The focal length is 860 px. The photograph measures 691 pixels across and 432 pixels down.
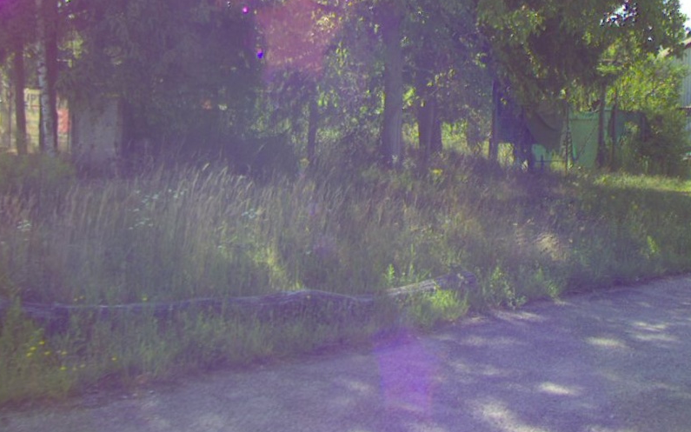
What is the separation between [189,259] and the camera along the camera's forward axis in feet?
22.3

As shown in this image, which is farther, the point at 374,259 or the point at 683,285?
the point at 683,285

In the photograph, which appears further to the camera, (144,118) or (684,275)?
(144,118)

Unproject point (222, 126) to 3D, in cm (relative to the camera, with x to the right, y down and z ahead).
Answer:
(-231, -161, 1597)

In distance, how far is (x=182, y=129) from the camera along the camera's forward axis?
1416 cm

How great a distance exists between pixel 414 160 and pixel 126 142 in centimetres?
623

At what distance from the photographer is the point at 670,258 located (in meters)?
10.0

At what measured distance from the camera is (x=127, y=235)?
754 cm

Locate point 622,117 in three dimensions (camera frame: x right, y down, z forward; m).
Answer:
(8.04, -2.78, 25.63)

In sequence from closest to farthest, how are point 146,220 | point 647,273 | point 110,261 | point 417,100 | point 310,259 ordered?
point 146,220
point 110,261
point 310,259
point 647,273
point 417,100

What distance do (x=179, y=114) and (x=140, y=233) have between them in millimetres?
8297

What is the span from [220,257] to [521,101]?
618 inches

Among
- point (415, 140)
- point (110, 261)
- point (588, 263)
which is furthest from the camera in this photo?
point (415, 140)

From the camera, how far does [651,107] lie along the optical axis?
2754 cm

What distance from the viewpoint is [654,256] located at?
9907 mm

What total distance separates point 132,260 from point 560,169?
14.9 meters

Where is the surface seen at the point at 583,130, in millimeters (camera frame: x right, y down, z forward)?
(6598, -2304, 24448)

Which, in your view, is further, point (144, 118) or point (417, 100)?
point (417, 100)

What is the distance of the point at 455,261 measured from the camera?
8.57 m

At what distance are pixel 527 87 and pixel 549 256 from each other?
493 inches

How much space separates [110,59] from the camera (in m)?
15.1

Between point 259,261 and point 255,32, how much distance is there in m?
7.72

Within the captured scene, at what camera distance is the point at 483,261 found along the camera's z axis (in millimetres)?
8867
